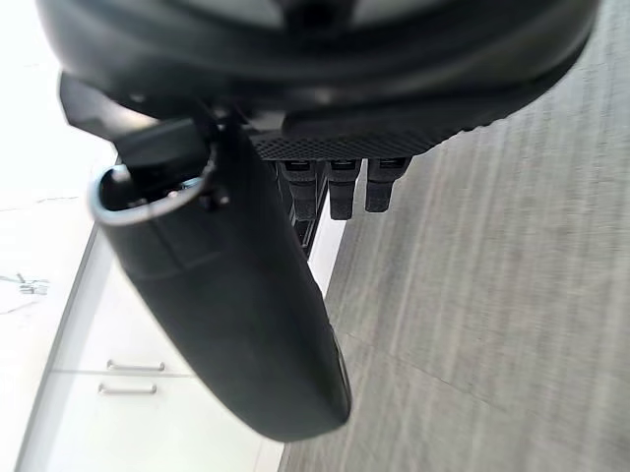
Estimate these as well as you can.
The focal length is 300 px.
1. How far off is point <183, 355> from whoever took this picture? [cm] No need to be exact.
About 6 cm from the camera.
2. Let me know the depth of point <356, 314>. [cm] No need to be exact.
Depth: 101 cm.
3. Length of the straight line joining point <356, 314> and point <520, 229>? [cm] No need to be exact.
Around 55 cm.
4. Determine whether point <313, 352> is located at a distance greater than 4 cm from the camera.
yes
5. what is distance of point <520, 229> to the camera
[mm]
Its depth is about 686 mm.
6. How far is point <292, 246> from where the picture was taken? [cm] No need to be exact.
It's roughly 6 cm from the lens.
